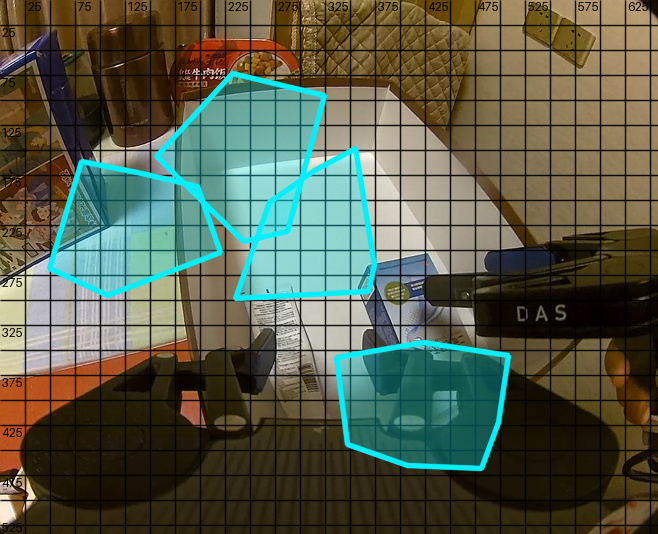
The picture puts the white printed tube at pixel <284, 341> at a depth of 0.24 metres.
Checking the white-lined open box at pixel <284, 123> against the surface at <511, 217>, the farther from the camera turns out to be the white-lined open box at pixel <284, 123>.
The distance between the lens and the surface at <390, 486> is 0.04 metres.
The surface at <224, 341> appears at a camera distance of 0.23 metres.
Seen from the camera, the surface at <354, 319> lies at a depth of 0.27 metres.
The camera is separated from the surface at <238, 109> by 0.29 metres.
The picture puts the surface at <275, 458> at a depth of 0.05 metres.
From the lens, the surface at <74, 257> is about 0.26 metres away.
